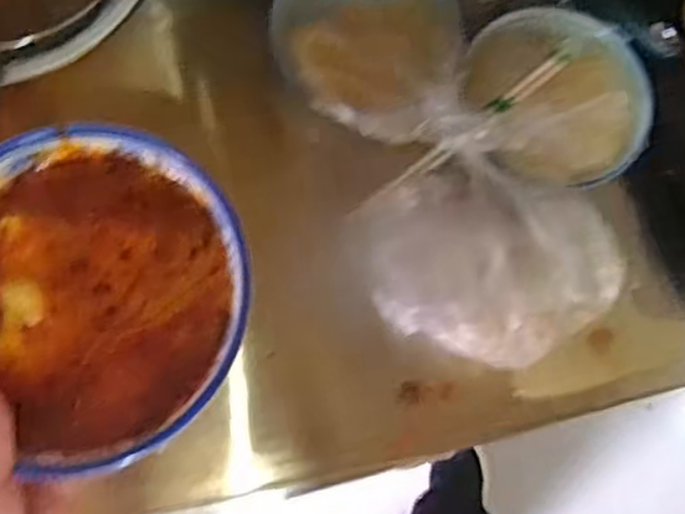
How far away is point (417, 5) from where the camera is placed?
637 mm

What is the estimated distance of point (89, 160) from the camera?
0.47 metres

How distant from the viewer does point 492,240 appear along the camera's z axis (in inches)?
22.90

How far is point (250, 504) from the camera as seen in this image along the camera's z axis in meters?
1.36

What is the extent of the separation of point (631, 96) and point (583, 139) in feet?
0.17

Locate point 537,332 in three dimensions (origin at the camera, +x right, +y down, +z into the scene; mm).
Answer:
(145, 52, 603)

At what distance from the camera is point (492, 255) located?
1.912 ft

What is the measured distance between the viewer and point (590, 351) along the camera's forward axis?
2.218 feet

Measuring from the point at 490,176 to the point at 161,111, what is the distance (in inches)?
14.27

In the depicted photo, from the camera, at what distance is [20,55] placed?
59.8cm

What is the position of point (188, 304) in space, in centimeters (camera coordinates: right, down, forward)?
(-9.1, 2.6, 46.7)

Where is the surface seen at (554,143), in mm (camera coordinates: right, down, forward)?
(171, -94, 633)

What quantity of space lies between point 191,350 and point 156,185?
10.0 cm

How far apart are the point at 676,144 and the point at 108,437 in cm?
49.3

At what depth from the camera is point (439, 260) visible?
23.59 inches

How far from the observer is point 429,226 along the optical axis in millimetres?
589
